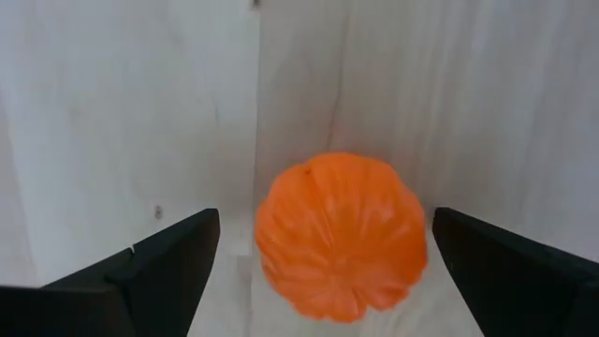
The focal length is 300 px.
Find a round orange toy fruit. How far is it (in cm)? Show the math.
Pixel: (341, 233)
Edge pixels: (261, 264), (421, 207)
Span in the image = √((421 − 261)² + (264 − 207)²) = 170 px
Real span ≈ 5.0 cm
Depth = focal length × real span ÷ span in the image = 300 × 5.0 ÷ 170 = 8.8 cm
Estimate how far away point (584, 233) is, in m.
0.109
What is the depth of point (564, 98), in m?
0.098
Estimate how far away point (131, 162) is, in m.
0.111
